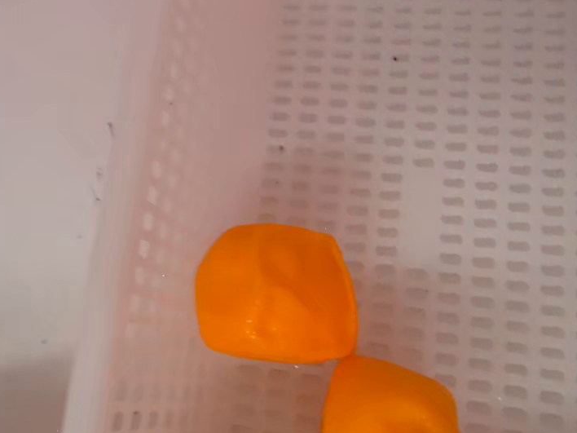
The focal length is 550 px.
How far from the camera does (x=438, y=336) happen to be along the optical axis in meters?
0.285

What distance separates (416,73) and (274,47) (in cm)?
8.2

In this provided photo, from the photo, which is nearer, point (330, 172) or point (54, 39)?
point (330, 172)

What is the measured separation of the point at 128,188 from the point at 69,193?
126 mm

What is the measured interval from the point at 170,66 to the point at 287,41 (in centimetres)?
11.6

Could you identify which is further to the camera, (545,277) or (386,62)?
(386,62)

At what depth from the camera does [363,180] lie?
30.6cm

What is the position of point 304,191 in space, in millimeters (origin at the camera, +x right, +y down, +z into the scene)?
(6, -13, 305)

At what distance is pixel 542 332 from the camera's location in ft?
0.943

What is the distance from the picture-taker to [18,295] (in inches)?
11.82

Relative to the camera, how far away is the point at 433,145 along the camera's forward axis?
0.310 meters

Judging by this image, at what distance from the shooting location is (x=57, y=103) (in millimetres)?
330

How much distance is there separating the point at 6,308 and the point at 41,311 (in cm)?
2.2

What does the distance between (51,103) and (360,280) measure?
0.701ft

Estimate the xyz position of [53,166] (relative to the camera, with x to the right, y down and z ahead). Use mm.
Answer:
(-146, -28, 319)

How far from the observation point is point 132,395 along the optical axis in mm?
210

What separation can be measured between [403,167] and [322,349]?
0.118 metres

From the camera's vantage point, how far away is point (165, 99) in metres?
0.229

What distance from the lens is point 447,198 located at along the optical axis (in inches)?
11.92

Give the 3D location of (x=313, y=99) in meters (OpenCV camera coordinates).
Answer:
(0.011, -0.062, 0.319)
